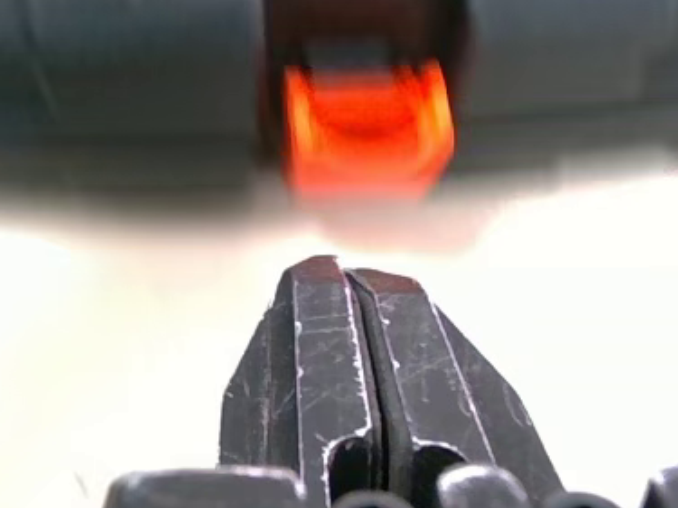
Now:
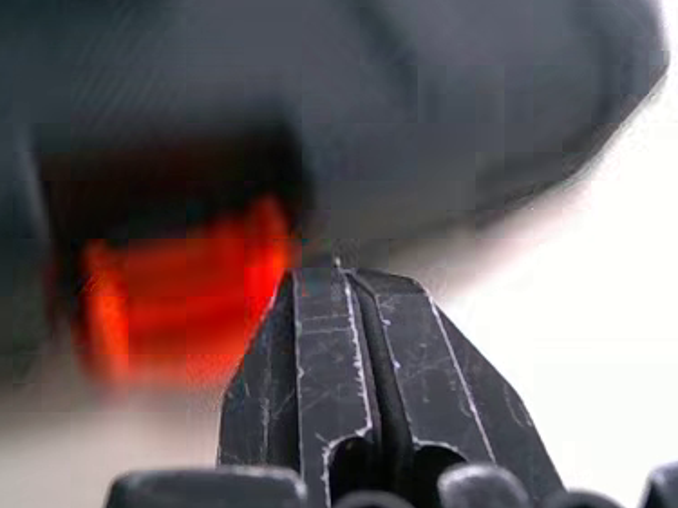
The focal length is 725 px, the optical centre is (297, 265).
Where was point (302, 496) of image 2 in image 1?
on the gripper
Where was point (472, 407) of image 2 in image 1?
on the gripper
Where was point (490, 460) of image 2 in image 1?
on the gripper
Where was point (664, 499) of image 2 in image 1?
on the gripper
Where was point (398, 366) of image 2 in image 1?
on the gripper
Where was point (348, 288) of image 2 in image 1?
on the gripper
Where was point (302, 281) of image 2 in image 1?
on the gripper
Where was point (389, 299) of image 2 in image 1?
on the gripper
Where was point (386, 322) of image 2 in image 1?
on the gripper
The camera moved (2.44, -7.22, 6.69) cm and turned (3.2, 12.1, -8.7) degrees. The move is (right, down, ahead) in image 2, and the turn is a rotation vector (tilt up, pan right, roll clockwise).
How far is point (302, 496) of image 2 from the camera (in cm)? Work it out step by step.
Same point in image 1: it moves with the camera, so can't triangulate
Estimated depth ≈ 5.0 cm
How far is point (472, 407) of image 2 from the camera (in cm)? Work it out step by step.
Same point in image 1: it moves with the camera, so can't triangulate
Estimated depth ≈ 6.7 cm
